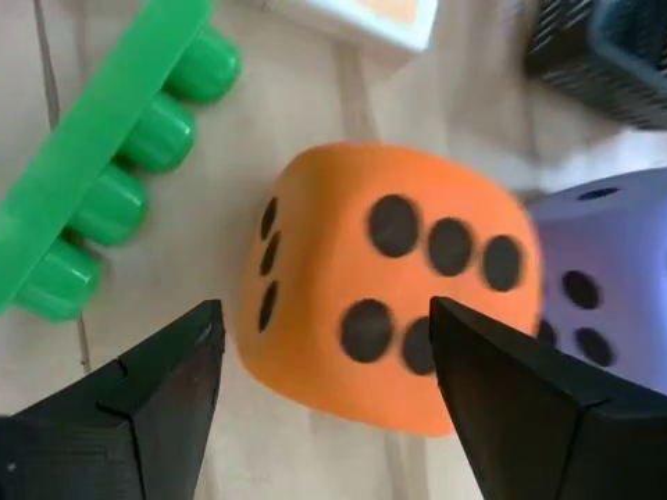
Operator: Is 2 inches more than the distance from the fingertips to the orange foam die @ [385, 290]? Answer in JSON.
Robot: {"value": true}
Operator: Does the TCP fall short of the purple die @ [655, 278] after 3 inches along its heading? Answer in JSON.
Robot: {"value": false}
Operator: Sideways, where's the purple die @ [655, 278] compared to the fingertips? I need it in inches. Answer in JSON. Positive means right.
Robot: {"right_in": 4.4}
